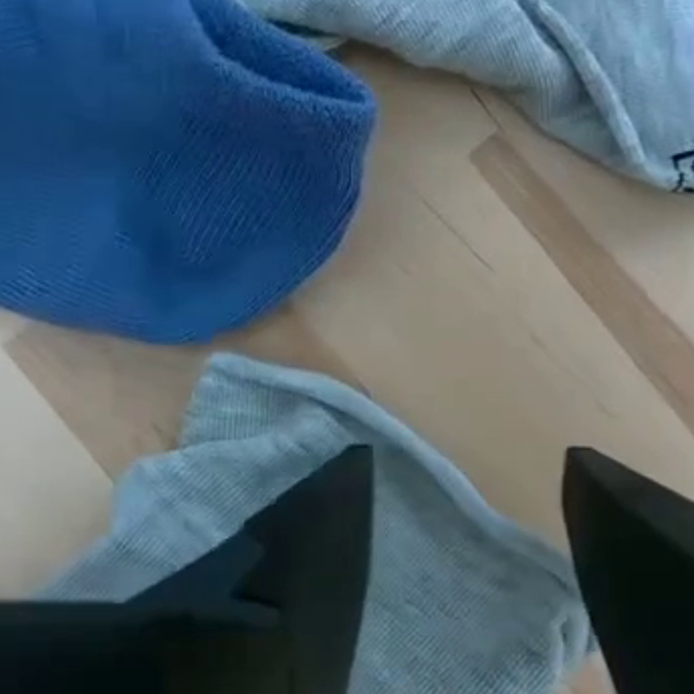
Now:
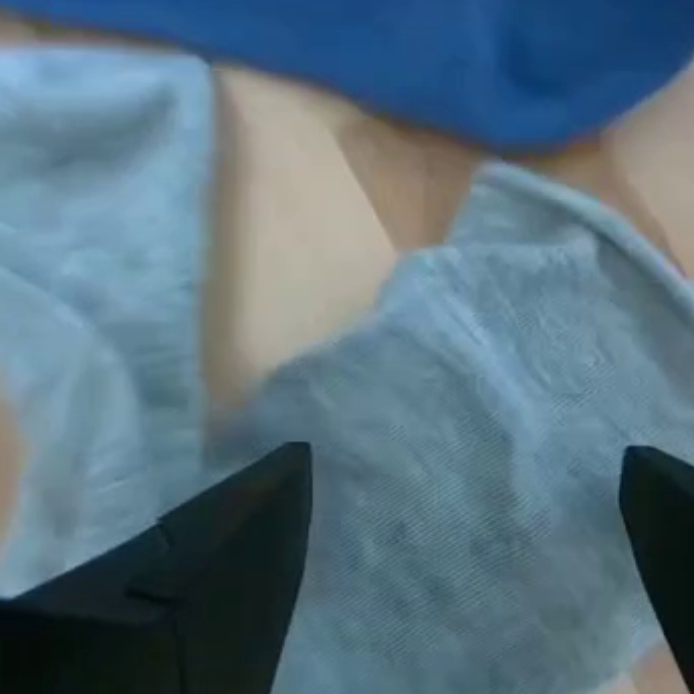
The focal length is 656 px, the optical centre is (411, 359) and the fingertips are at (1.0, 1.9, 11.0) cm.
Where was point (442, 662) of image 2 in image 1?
out of view
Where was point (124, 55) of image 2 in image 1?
out of view
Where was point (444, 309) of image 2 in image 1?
[176, 520]
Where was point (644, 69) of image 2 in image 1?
[302, 241]
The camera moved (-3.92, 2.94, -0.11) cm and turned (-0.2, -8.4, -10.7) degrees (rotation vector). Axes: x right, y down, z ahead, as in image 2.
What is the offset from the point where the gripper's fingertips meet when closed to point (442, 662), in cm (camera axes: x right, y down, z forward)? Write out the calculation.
Match in image 1: out of view, so can't triangulate
Depth ≈ 11.8 cm
Right of the camera = (x − centre x) × depth ÷ focal length = (442 − 411) × 11.8 ÷ 656 = 0.6 cm
Down from the camera = (y − centre y) × depth ÷ focal length = (662 − 359) × 11.8 ÷ 656 = 5.5 cm
Offset = (right, down, depth) − fingertips = (0.6, 5.5, 11.8) − (1.0, 1.9, 11.0) = (-0.4, 3.6, 0.8) cm
Between the fingers? no
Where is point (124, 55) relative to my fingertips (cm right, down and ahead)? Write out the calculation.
Match in image 1: out of view, so can't triangulate
Depth ≈ 12.8 cm
Right of the camera = (x − centre x) × depth ÷ focal length = (124 − 411) × 12.8 ÷ 656 = -5.6 cm
Down from the camera = (y − centre y) × depth ÷ focal length = (55 − 359) × 12.8 ÷ 656 = -5.9 cm
Offset = (right, down, depth) − fingertips = (-5.6, -5.9, 12.8) − (1.0, 1.9, 11.0) = (-6.6, -7.8, 1.8) cm
Between the fingers? no
